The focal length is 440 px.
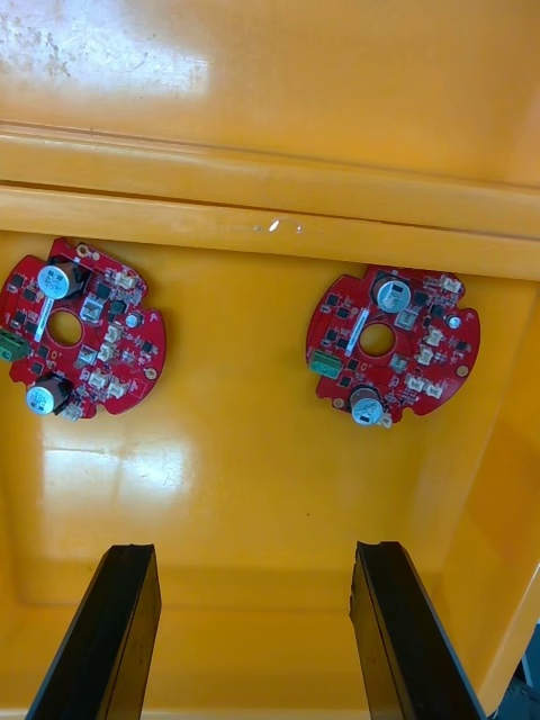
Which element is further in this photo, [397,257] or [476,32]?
[476,32]

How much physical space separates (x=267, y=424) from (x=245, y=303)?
0.249 ft

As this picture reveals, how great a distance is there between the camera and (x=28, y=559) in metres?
0.299

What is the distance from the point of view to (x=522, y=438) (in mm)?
248

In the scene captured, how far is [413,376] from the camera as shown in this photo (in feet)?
0.792

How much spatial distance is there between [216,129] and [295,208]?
0.252 feet

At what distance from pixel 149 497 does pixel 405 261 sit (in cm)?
21.4

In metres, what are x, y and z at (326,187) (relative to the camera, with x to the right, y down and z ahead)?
(0.024, -0.057, 0.155)

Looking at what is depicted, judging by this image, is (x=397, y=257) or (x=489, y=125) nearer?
(x=397, y=257)

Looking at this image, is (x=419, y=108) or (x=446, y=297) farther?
(x=446, y=297)

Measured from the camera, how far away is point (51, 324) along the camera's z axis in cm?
23.0

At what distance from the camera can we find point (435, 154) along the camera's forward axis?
21.2 cm

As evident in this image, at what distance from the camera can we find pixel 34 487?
275 mm

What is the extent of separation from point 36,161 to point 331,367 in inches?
6.31

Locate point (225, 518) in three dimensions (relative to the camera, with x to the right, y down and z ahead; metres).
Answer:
(-0.022, 0.111, 0.291)

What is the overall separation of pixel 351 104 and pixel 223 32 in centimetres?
6.4

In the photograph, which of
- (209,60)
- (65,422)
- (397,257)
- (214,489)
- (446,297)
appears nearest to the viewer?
(397,257)

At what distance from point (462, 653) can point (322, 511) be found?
136mm

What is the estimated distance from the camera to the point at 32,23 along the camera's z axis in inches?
7.29

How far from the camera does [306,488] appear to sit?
11.17 inches

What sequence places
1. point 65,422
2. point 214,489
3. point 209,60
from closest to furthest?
point 209,60
point 65,422
point 214,489

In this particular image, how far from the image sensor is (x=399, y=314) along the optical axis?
232 millimetres

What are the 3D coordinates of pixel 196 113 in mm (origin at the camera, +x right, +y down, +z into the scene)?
(-29, -108, 201)
